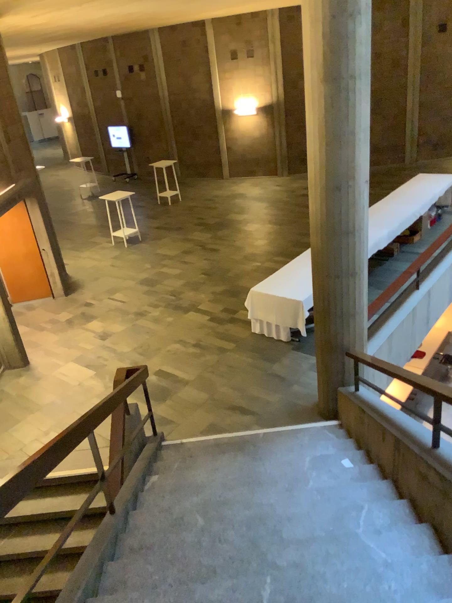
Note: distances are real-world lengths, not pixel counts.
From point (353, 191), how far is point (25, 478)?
11.3 feet

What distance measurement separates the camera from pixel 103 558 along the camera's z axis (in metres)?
3.02

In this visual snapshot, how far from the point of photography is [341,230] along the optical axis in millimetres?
4492

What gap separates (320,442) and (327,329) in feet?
3.55

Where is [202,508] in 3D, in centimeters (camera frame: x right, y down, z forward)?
(-16, 151, 352)

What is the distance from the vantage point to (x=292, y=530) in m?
3.03

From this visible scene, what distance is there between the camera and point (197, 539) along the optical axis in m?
3.11

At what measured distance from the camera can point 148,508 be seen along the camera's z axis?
3.63 m

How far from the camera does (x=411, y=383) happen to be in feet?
10.4

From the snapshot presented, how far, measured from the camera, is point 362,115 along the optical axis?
13.5 ft

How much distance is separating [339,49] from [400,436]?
9.60ft

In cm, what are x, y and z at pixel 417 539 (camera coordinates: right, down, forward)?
(107, 136, 278)

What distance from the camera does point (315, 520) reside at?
10.3 ft

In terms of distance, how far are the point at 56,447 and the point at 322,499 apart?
1901 mm

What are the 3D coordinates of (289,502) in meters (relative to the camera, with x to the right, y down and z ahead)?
(0.45, 1.43, 3.44)

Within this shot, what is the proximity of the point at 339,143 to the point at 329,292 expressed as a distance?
1367mm

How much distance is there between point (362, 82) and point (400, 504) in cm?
316

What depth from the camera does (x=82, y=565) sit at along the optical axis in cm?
265
